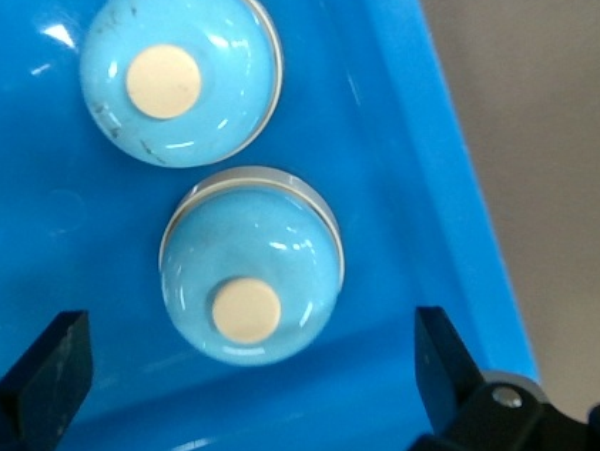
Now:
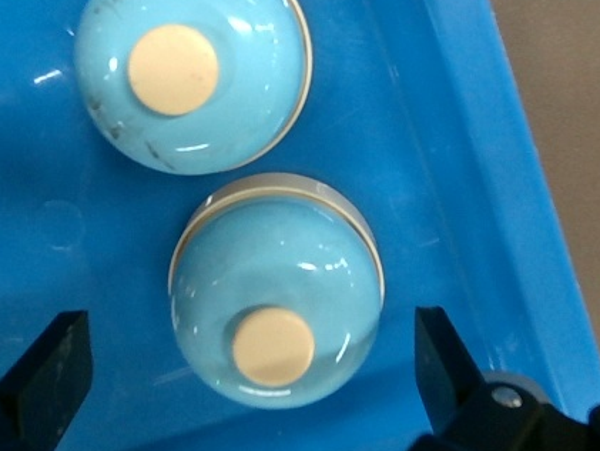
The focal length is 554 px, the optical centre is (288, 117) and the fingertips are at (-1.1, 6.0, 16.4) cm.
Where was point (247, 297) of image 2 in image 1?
[226, 270]
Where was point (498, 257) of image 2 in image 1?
[435, 237]
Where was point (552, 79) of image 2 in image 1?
[487, 86]
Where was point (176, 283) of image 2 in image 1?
[165, 261]
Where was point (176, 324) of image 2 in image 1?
[165, 295]
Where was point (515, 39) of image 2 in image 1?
[456, 52]
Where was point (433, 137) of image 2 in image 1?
[385, 135]
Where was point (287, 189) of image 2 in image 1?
[261, 180]
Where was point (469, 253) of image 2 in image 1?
[416, 234]
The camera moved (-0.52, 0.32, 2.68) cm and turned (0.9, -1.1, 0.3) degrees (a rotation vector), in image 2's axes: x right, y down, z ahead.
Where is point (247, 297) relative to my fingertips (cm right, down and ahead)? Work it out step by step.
Match in image 1: (226, 270)
Lens distortion: small
Corrected for the turn = (226, 270) rotated by (-0.9, 1.1, -0.3) degrees = (237, 279)
Parallax in y = 279 - 297 = -18 px
Pixels from centre = 279 - 117 = 162 px
Depth = (focal length * move down - pixels from centre * move ahead) / parallax = (554 * 0.32 - 162 * 2.68) / (-18) = (177.28 - 434.16) / (-18) = -256.88 / (-18) = 14.3 cm
Right of the camera = (x - centre x) * depth / focal length = (247 - 288) * 14.3 / 554 = -1.1 cm
Down from the camera = (y - centre y) * depth / focal length = (297 - 117) * 14.3 / 554 = 4.6 cm
From the fingertips = (right, down, depth) - fingertips = (-1.1, 4.6, 14.3) - (-1.1, 6.0, 16.4) = (0.0, -1.4, -2.1) cm
Would closing now pinch that exact spot? maybe
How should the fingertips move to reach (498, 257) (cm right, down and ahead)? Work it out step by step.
Match in image 1: (435, 237)
Lens distortion: small
Corrected for the turn = (435, 237) rotated by (-0.9, 1.1, -0.3) degrees = (448, 246)
Parallax in x = 448 - 498 = -50 px
Pixels from centre = 448 - 288 = 160 px
Depth = (focal length * move right - pixels from centre * move ahead) / parallax = (554 * (-0.52) - 160 * 2.68) / (-50) = (-288.08 - 428.8) / (-50) = -716.88 / (-50) = 14.3 cm
Right of the camera = (x - centre x) * depth / focal length = (498 - 288) * 14.3 / 554 = 5.4 cm
Down from the camera = (y - centre y) * depth / focal length = (257 - 117) * 14.3 / 554 = 3.6 cm
From the fingertips = (right, down, depth) - fingertips = (5.4, 3.6, 14.3) - (-1.1, 6.0, 16.4) = (6.5, -2.4, -2.1) cm
Would closing now pinch that exact spot? no
